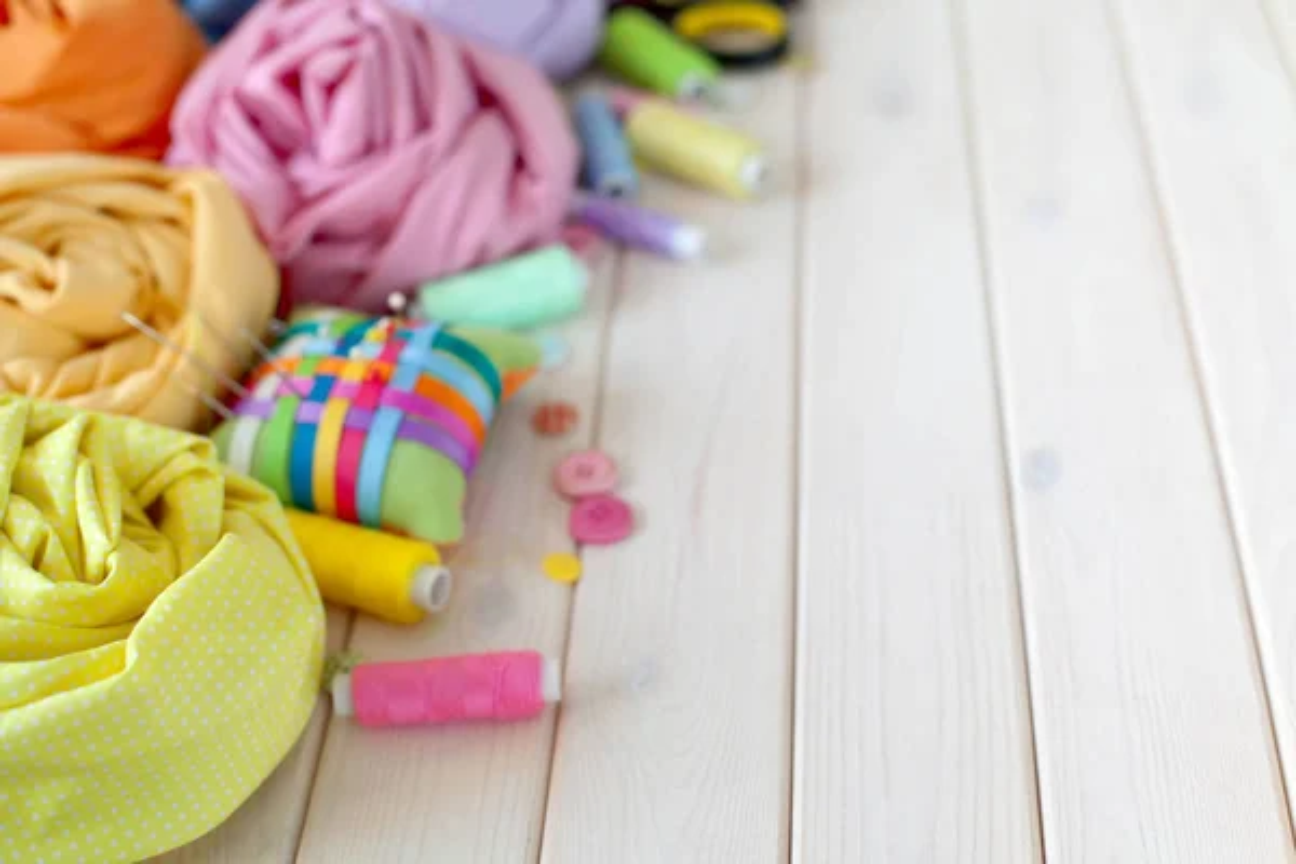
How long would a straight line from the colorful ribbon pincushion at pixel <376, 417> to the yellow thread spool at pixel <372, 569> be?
5.0 cm
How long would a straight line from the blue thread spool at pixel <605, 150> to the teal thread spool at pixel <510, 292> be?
9.2 cm
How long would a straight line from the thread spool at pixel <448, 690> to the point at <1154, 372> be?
26.4 cm
